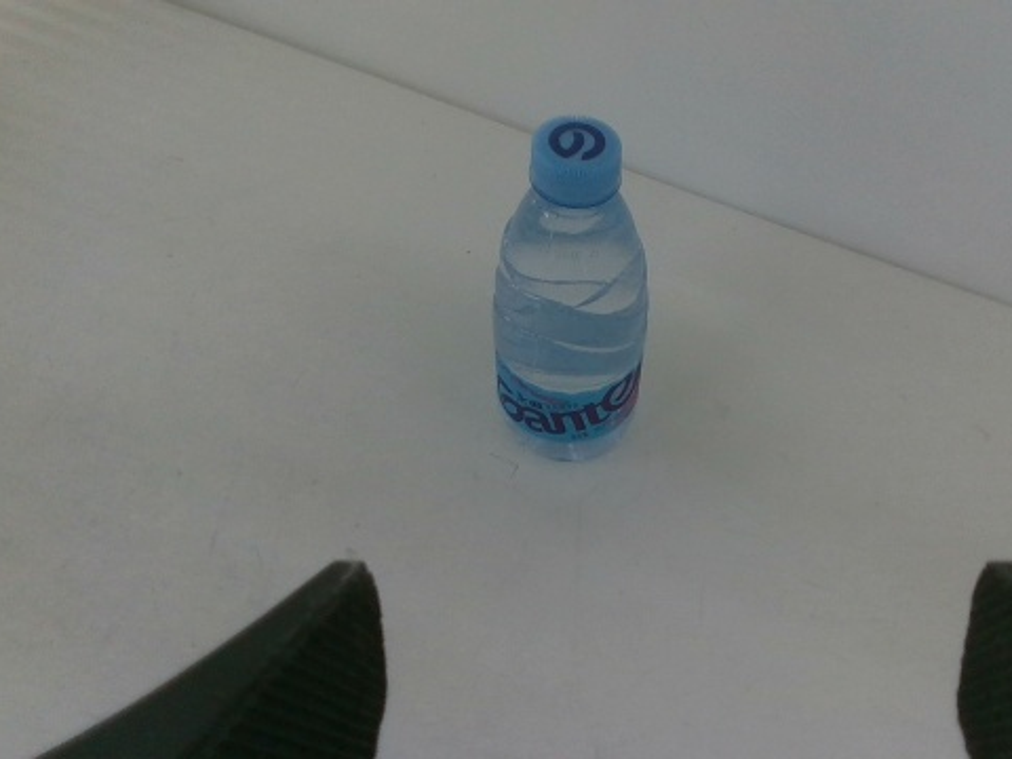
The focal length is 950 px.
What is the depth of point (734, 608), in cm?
41.0
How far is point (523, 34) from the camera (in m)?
0.528
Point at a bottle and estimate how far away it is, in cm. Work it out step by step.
Pixel: (574, 298)
Endpoints: (494, 287), (648, 287)
Span in the image = 648 - 494 = 154 px
True span ≈ 6.2 cm
Distance from the camera = focal length · true span / span in the image = 950 · 6.2 / 154 = 38.2 cm
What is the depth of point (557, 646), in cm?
39.1
